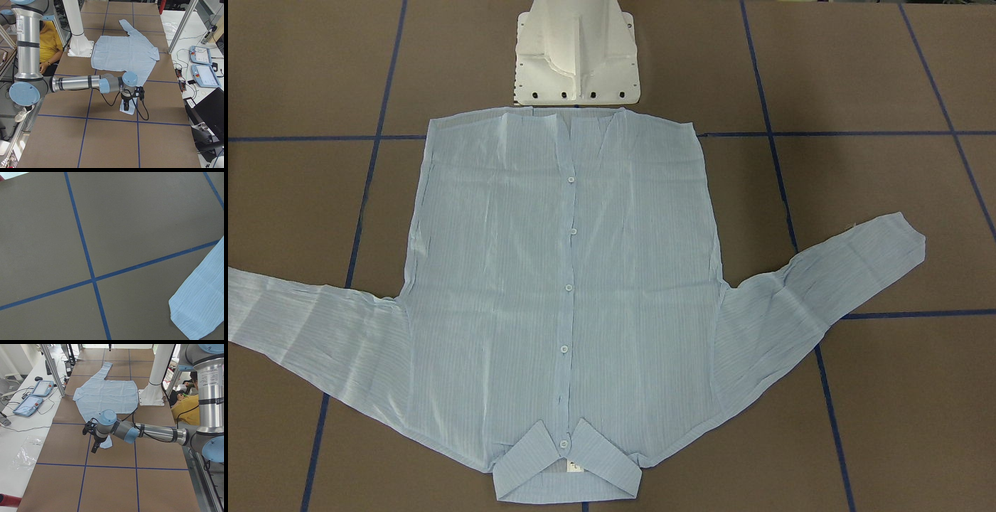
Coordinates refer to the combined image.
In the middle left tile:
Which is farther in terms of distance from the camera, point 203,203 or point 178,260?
point 203,203

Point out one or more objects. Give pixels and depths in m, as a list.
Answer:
- cuff [199, 312]: 0.382 m

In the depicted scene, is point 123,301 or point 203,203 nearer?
point 123,301

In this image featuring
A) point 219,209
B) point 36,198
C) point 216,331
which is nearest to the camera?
point 216,331

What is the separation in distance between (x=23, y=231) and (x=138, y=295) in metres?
0.373

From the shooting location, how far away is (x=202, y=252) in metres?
0.421

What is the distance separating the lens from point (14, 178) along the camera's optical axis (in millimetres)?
522

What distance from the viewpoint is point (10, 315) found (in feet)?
1.358

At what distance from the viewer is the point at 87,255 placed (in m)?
0.440

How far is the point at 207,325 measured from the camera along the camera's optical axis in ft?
1.226

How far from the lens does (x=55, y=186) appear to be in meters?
0.503

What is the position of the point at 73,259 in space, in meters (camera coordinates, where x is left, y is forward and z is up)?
(0.104, 0.440, -0.006)

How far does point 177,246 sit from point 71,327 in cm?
34.0

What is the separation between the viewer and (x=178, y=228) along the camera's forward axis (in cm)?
44.1

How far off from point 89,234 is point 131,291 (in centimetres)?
19.2

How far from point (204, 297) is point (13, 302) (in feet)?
1.576

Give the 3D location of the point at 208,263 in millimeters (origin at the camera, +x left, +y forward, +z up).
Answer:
(-243, 410, -16)

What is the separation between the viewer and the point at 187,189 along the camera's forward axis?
46.8 cm
